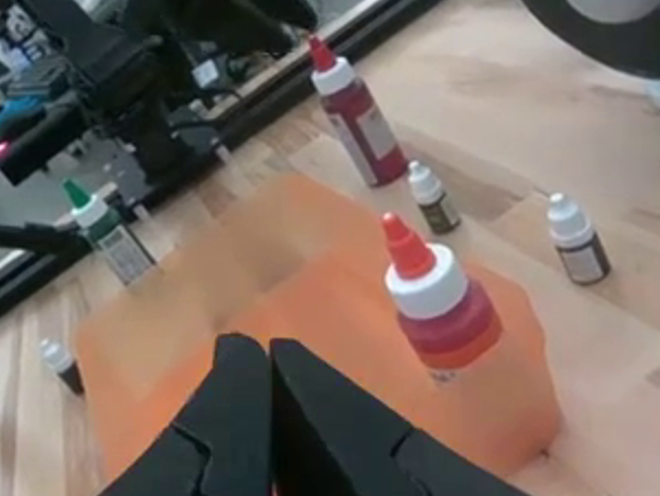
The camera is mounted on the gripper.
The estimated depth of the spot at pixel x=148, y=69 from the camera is 69.7 cm.
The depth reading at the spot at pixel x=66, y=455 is 46.9 cm.
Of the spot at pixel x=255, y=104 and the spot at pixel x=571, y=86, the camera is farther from the spot at pixel x=255, y=104.
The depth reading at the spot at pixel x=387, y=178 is 54.6 cm.
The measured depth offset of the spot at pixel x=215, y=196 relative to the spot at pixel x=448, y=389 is 40.2 cm.
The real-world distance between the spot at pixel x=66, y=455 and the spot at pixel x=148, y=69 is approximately 39.7 cm.
